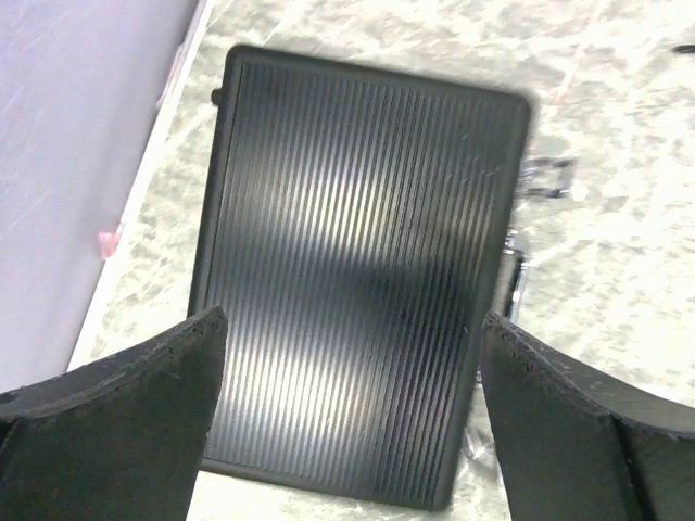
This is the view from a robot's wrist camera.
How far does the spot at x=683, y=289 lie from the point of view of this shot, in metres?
The spot at x=683, y=289 appears at a camera distance of 0.367 m.
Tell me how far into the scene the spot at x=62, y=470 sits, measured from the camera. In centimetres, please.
The distance between the lens and the spot at x=62, y=470 is 7.2 cm.
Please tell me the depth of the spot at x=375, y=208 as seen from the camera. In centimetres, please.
Measured from the camera, the spot at x=375, y=208 is 31.5 cm away.
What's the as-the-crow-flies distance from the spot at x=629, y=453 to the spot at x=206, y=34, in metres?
Going straight from the spot at x=629, y=453 to the spot at x=206, y=34 covers 0.402 m.
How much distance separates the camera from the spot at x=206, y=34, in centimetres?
Along the camera's viewing axis, the spot at x=206, y=34 is 37.4 cm out.
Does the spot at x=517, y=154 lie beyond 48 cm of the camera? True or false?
false
